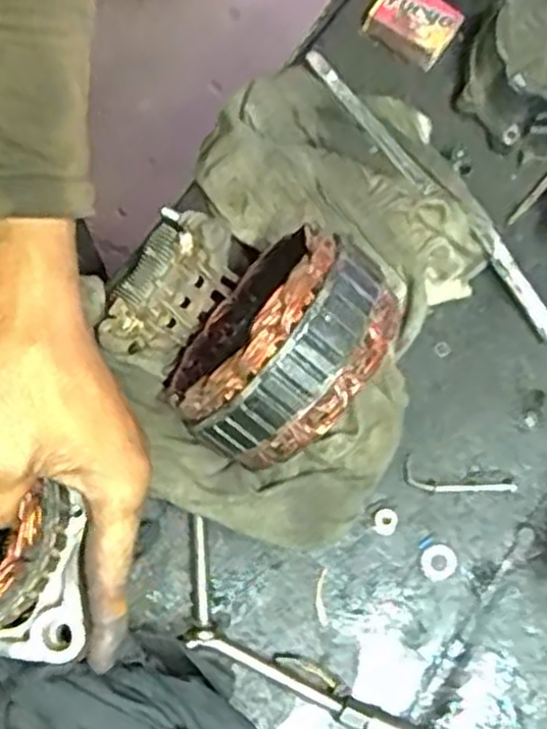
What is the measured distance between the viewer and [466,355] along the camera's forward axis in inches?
19.38

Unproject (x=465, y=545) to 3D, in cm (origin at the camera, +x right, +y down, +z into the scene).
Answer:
(10.7, 10.4, 44.4)

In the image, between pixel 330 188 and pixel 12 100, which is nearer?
pixel 12 100

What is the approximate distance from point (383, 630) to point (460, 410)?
0.450 ft

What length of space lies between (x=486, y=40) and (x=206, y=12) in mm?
1239

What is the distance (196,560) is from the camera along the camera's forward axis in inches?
16.63

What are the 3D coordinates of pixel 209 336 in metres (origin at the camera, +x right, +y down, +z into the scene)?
(-0.036, -0.013, 0.448)

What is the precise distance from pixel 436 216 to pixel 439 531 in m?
0.189

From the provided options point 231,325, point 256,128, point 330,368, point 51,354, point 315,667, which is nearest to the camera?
point 51,354

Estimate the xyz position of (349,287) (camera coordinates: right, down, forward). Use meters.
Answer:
(0.032, -0.031, 0.360)

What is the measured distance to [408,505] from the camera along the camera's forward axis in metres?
0.455

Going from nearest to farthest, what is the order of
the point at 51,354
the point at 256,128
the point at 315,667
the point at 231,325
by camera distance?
1. the point at 51,354
2. the point at 315,667
3. the point at 231,325
4. the point at 256,128

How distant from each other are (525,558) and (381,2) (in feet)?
1.186

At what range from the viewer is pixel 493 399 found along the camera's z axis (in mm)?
482

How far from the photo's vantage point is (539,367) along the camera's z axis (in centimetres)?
49.2

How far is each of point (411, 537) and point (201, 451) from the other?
0.426 feet

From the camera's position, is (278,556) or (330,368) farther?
(278,556)

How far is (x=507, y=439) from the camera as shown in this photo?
0.472 meters

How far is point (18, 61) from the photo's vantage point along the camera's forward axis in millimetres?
317

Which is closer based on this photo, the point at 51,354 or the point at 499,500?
the point at 51,354

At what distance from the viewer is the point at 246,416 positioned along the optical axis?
13.98 inches

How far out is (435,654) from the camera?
424mm

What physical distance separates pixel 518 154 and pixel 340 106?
0.118 meters
